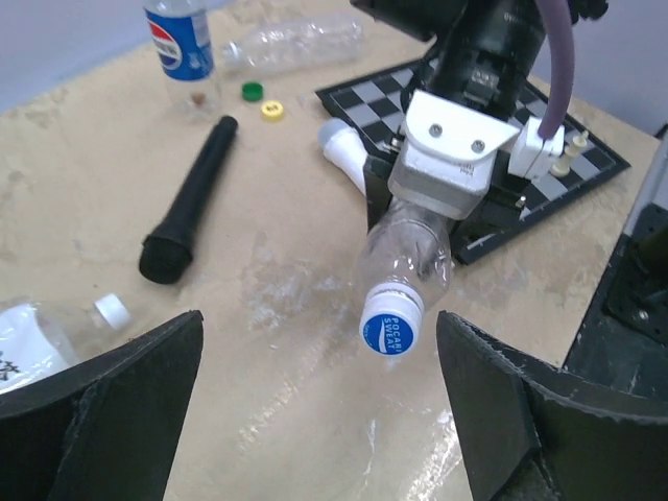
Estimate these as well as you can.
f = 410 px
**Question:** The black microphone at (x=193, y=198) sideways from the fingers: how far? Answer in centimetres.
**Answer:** Looks like 14.5 centimetres left.

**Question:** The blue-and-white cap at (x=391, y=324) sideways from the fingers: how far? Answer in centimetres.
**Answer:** Looks like 3.3 centimetres right.

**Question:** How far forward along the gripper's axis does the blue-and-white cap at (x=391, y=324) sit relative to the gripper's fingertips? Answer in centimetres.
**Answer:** 2.5 centimetres from the fingertips.

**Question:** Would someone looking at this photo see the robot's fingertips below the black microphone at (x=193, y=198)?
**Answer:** Yes.

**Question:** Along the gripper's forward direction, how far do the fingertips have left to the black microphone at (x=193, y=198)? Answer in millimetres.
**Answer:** Roughly 249 millimetres.

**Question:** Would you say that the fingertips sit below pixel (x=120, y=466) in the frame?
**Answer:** No.

